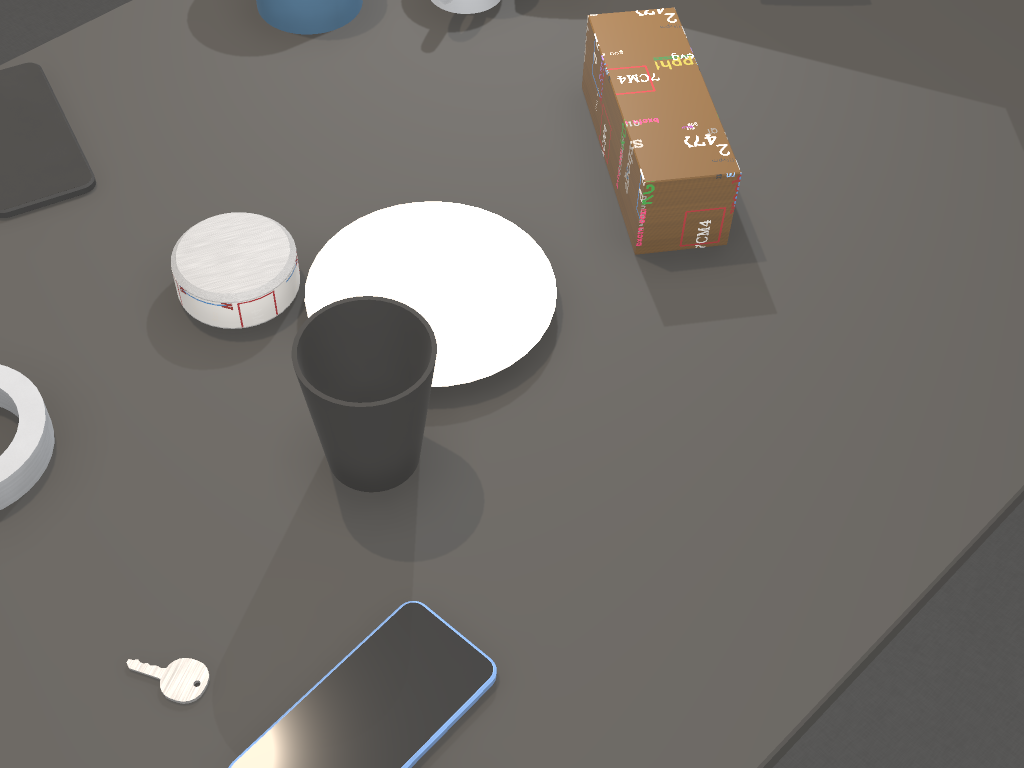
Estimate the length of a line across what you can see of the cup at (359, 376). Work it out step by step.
True span ≈ 11.8 cm
Edges: (342, 482), (373, 296)
Span in pixels = √((373 − 342)² + (482 − 296)²) = 189 px
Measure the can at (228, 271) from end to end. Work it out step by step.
True span ≈ 8.2 cm
Edges: (175, 282), (297, 258)
Span in pixels = √((297 − 175)² + (282 − 258)²) = 124 px
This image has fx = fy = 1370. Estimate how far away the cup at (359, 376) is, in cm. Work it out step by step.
Depth = focal length × true span ÷ span in pixels = 1370 × 11.8 ÷ 189 = 85.5 cm
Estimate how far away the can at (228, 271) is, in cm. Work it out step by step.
Depth = focal length × true span ÷ span in pixels = 1370 × 8.2 ÷ 124 = 90.6 cm
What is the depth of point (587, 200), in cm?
102.7
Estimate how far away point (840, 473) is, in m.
0.88
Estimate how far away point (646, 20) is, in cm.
105.0
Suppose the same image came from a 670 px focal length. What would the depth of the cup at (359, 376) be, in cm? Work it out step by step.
Depth = focal length × true span ÷ span in pixels = 670 × 11.8 ÷ 189 = 41.8 cm
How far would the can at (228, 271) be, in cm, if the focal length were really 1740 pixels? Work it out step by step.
Depth = focal length × true span ÷ span in pixels = 1740 × 8.2 ÷ 124 = 115.1 cm
